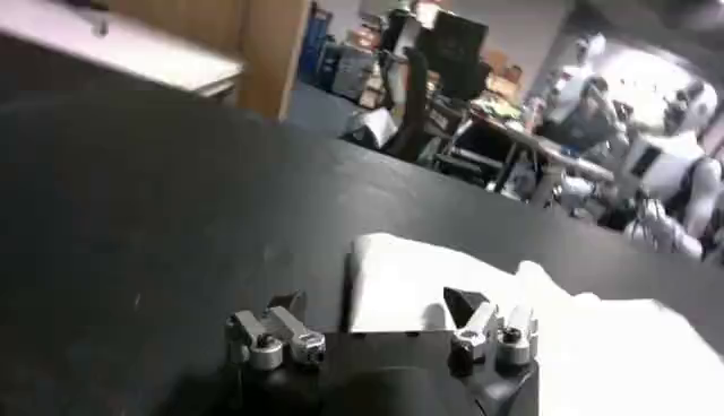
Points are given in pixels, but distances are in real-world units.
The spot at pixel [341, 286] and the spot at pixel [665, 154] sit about 2.21 m from each other.
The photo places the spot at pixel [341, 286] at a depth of 0.26 m.
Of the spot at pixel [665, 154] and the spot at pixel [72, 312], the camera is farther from the spot at pixel [665, 154].
